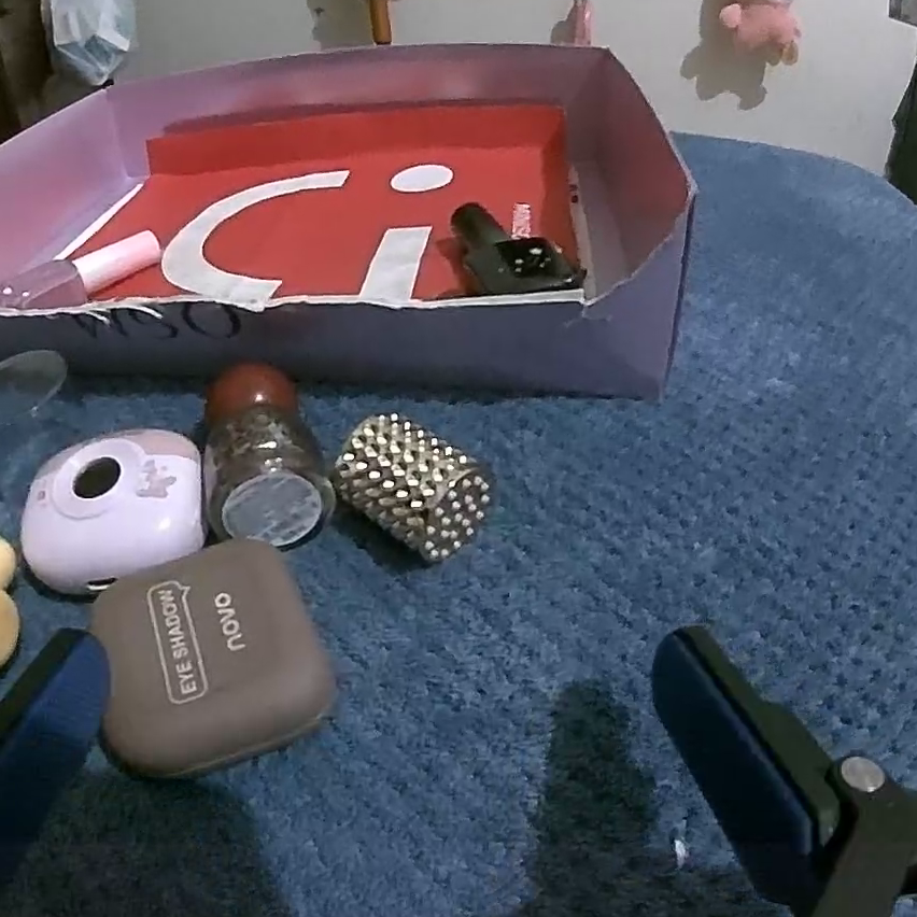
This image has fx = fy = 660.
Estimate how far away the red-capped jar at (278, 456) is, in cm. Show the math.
Actual span: about 3.0 cm
Edge pixels: (202, 456), (323, 456)
Span in pixels = 323 - 202 = 121 px
Depth = focal length * actual span / span in pixels = 660 * 3.0 / 121 = 16.4 cm
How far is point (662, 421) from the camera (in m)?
0.18
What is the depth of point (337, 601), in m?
0.15
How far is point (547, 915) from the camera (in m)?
0.09
